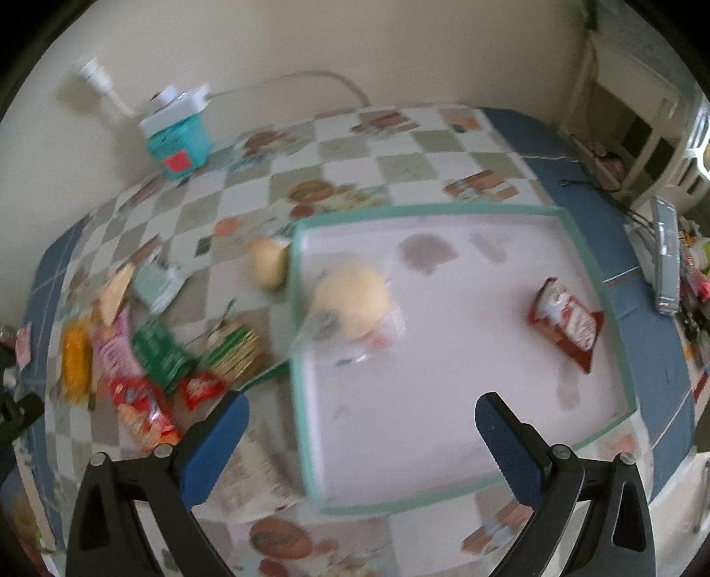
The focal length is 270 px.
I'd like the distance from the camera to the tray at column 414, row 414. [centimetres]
18.8
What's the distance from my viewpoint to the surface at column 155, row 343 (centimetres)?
19.4
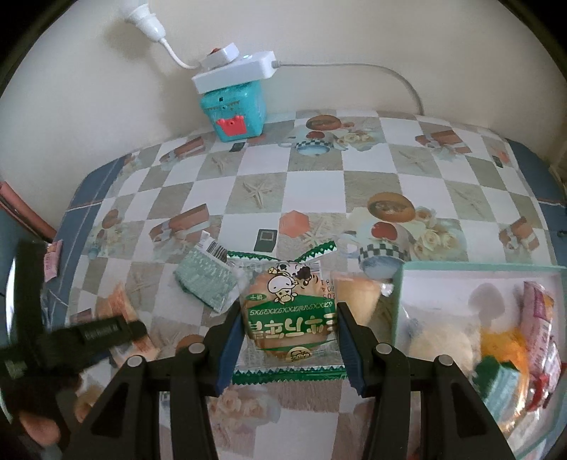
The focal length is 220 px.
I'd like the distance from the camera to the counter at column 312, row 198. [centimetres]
22.8
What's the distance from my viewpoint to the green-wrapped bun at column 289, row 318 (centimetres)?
10.3
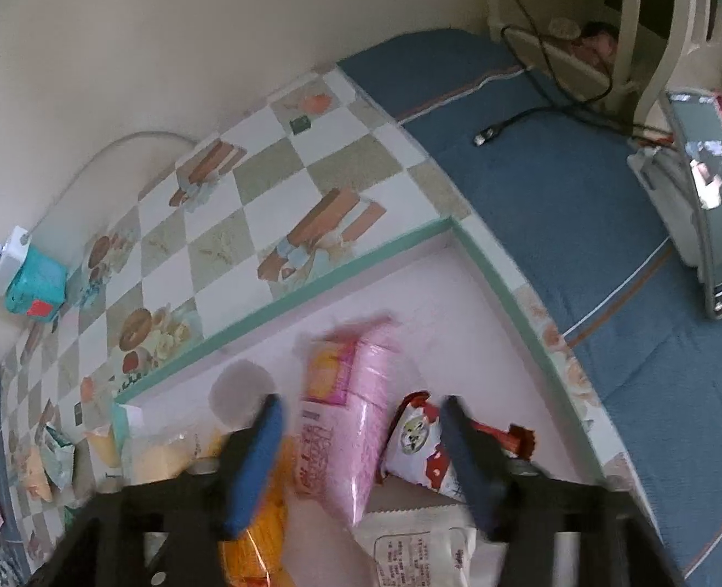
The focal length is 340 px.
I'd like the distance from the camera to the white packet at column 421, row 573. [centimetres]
12.1
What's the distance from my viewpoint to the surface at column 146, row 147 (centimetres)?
32.9
